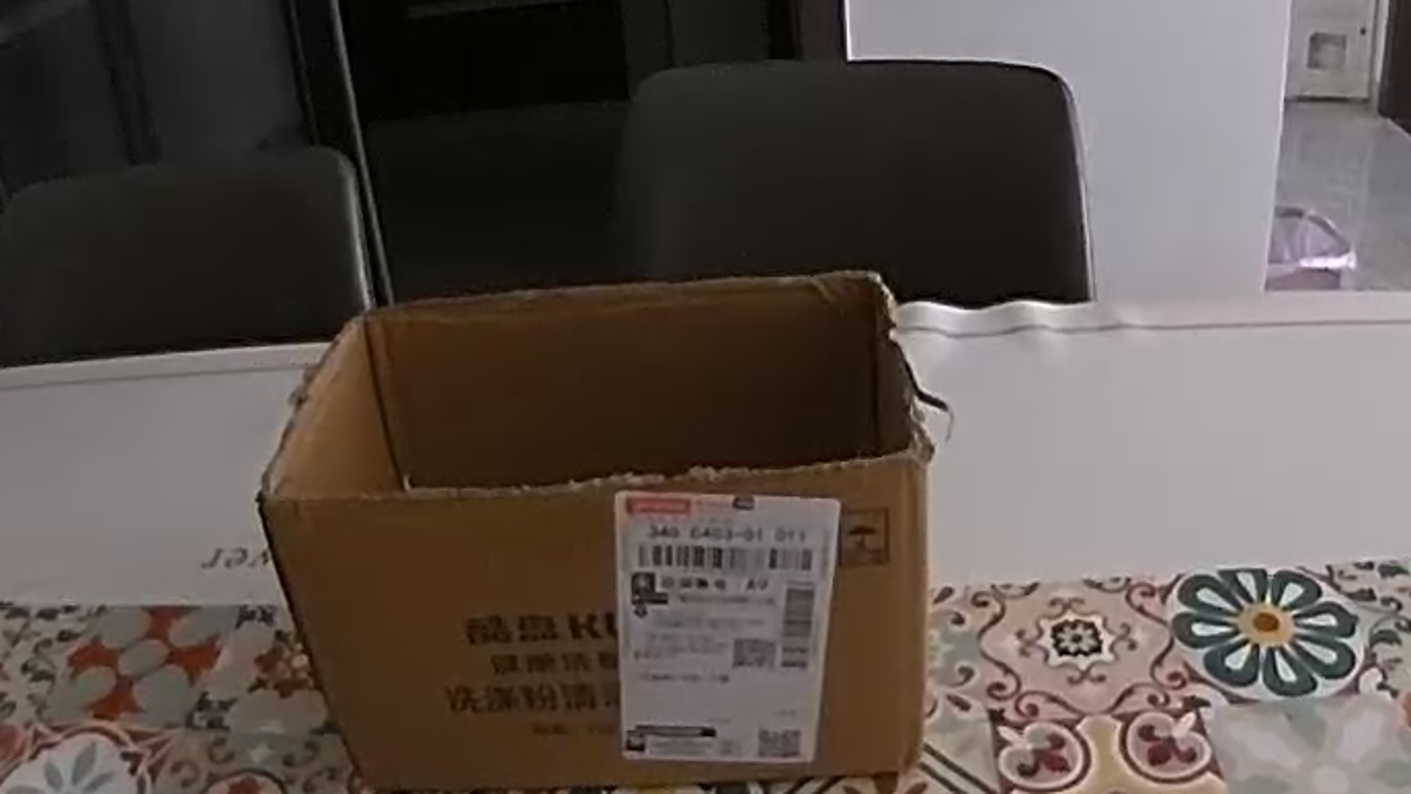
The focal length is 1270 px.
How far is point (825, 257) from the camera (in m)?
0.995
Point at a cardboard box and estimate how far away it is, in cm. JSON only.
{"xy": [567, 417], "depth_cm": 56.9}
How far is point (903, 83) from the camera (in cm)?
97.1
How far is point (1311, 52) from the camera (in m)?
3.515
